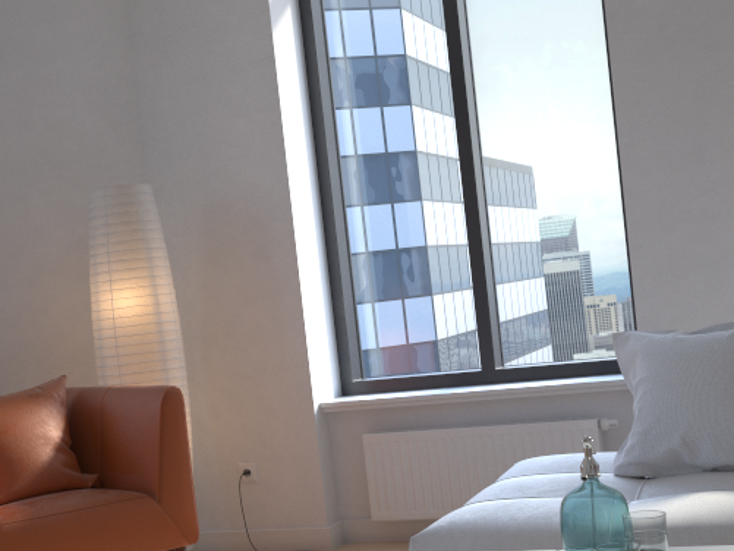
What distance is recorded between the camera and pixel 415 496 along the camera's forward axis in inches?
205

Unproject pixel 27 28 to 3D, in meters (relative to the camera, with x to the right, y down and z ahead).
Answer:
(-1.40, -1.02, 5.33)

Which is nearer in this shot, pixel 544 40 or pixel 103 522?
pixel 103 522

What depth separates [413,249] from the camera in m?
5.62

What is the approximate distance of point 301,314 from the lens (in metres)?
5.29

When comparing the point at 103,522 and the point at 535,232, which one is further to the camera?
the point at 535,232

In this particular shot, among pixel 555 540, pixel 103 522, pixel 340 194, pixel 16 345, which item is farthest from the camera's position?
pixel 340 194

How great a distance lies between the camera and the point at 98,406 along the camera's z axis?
4550 millimetres

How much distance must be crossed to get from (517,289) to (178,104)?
5.29ft

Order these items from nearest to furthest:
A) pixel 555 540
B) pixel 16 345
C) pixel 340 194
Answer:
pixel 555 540 < pixel 16 345 < pixel 340 194

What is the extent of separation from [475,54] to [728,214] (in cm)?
132

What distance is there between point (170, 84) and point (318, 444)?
5.34 ft

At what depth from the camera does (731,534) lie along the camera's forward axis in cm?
301

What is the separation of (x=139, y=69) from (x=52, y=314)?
1.10m

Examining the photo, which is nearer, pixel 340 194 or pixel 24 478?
pixel 24 478

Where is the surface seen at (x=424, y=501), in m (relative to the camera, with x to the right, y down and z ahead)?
(0.23, 0.91, 5.19)

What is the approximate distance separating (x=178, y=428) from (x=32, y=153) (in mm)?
1632

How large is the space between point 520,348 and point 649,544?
312 centimetres

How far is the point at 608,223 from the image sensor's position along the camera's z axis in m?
5.36

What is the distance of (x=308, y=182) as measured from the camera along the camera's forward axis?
18.1 ft

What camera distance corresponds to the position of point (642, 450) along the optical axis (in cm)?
369

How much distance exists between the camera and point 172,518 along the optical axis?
421cm

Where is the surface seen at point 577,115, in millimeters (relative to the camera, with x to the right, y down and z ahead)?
(844, -641, 5393)
